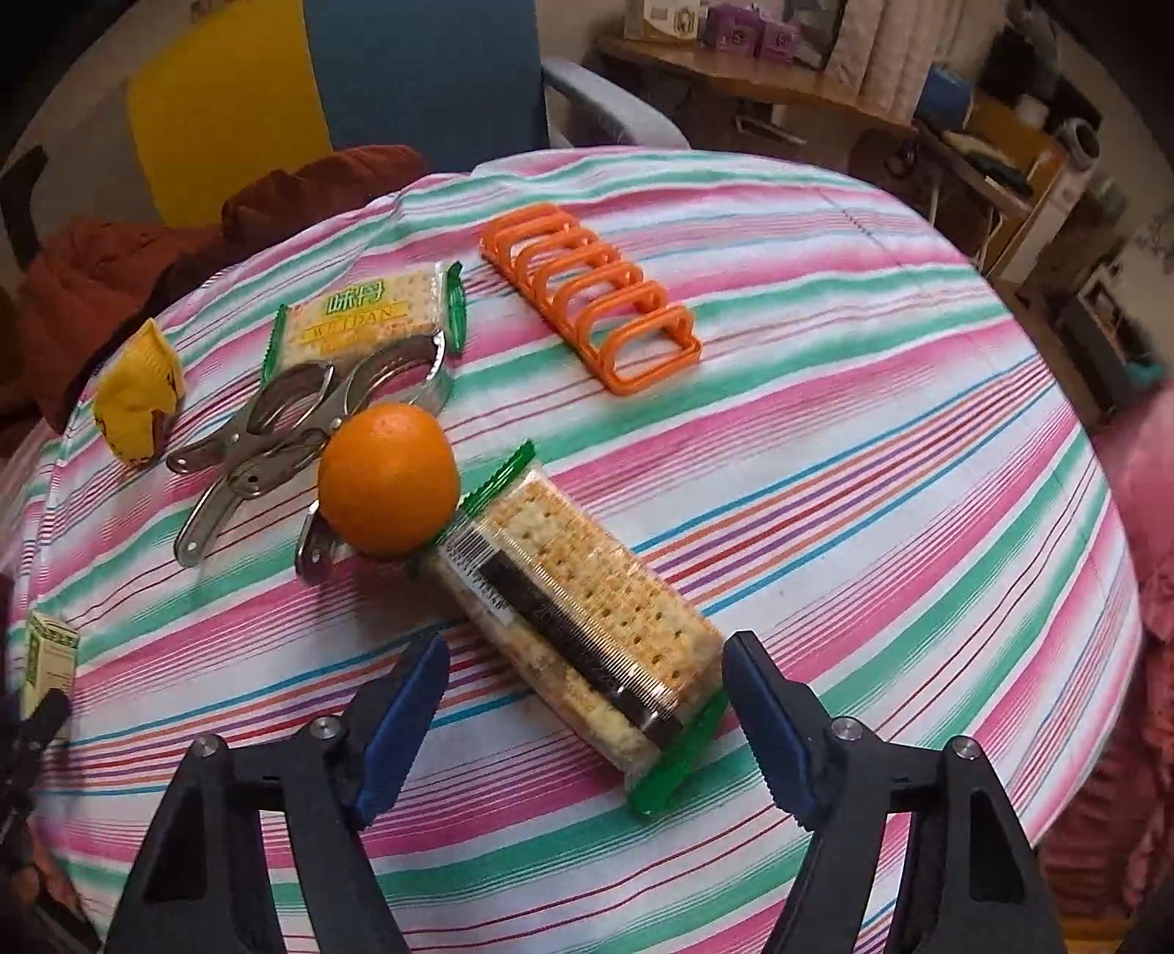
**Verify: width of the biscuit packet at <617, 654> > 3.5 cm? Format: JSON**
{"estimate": true}

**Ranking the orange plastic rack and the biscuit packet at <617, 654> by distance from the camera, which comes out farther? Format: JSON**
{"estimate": "orange plastic rack"}

